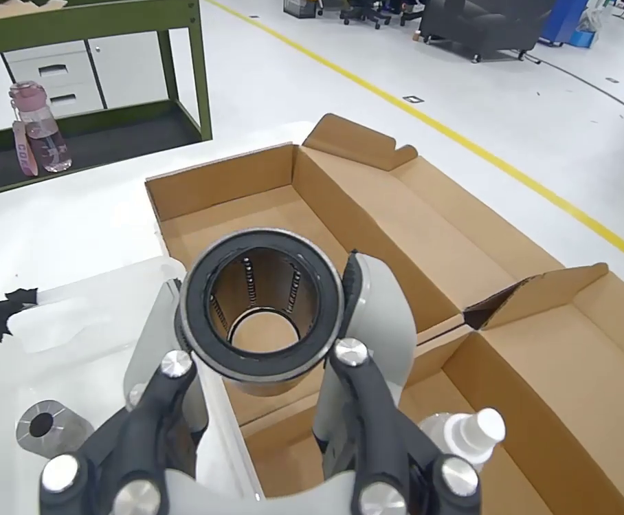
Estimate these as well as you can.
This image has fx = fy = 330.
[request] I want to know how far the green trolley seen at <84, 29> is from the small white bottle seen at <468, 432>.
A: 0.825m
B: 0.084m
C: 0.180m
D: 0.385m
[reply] A
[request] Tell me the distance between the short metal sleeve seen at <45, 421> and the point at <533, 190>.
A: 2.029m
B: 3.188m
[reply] A
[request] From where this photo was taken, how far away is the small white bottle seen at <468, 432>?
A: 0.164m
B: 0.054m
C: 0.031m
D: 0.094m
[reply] A
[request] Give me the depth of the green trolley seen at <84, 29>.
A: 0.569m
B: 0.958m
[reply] A
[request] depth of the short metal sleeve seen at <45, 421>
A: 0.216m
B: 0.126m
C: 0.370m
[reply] A
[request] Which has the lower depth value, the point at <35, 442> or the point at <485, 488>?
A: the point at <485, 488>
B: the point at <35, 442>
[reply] B
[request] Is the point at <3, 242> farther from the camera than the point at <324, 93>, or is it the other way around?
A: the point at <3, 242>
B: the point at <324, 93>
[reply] B
